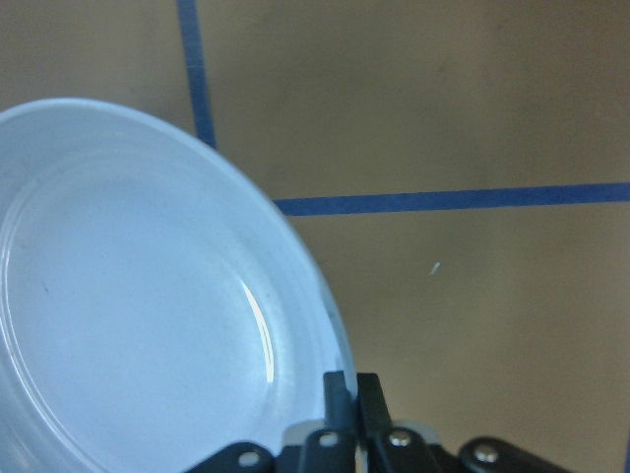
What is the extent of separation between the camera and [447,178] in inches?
9.37

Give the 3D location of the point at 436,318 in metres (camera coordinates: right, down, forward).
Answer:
(0.067, 0.046, 0.258)

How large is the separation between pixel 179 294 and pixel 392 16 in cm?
16.3

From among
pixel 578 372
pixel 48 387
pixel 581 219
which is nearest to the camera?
pixel 48 387

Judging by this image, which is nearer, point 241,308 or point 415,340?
point 241,308

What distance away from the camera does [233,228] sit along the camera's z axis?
0.592ft

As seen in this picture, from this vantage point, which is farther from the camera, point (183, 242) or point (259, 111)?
point (259, 111)

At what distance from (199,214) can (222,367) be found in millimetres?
66

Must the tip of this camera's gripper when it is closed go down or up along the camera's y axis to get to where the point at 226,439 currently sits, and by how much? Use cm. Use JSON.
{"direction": "down", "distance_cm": 3.1}

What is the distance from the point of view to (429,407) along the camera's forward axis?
0.27m

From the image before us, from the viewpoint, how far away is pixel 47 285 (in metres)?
0.20

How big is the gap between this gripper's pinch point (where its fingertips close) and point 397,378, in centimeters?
11.9

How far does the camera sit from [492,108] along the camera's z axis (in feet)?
0.74

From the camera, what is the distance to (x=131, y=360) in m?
0.20

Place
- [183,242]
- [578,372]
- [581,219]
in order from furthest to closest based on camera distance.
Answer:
[578,372], [581,219], [183,242]

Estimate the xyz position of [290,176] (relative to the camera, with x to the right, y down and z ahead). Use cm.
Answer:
(-1.4, -3.2, 24.6)

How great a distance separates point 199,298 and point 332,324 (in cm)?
6.3

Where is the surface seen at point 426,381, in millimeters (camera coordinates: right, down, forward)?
(64, 85, 269)

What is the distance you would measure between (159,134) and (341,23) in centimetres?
11.0

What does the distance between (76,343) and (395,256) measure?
16.2cm

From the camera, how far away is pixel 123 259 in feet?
0.63

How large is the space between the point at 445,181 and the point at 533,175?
44 millimetres

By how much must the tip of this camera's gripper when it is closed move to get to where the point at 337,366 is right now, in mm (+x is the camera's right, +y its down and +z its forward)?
(-5, -11, 3)

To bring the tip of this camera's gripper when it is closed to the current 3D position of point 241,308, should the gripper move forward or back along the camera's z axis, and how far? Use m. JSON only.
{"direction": "forward", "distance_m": 0.030}

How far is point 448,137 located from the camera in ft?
0.76

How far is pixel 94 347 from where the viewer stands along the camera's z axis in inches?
8.00

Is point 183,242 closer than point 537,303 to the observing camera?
Yes
